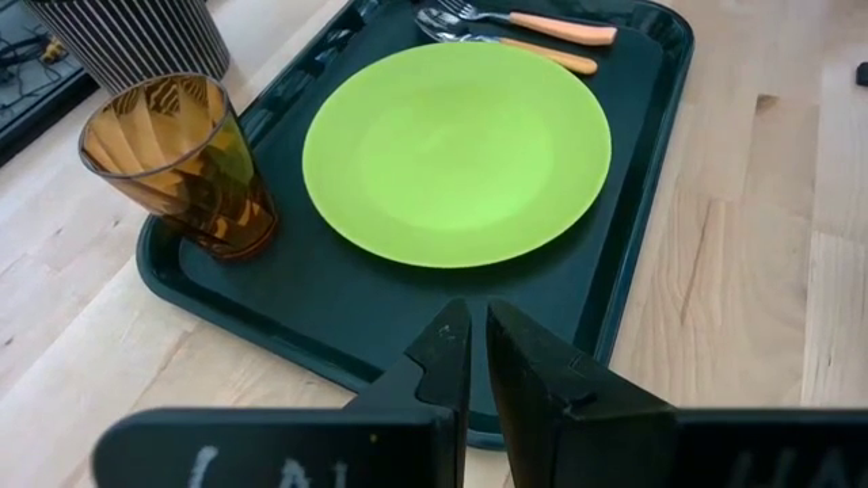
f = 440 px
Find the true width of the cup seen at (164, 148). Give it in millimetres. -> Something like 84 mm.
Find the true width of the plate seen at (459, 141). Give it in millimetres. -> Something like 245 mm.
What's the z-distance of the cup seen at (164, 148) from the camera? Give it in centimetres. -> About 30.9 cm from the camera.
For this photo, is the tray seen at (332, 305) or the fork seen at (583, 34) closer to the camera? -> The tray is nearer.
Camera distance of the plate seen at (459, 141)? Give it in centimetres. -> It's 37.4 cm away.
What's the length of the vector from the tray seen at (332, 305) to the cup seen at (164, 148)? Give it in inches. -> Approximately 6.5 in.
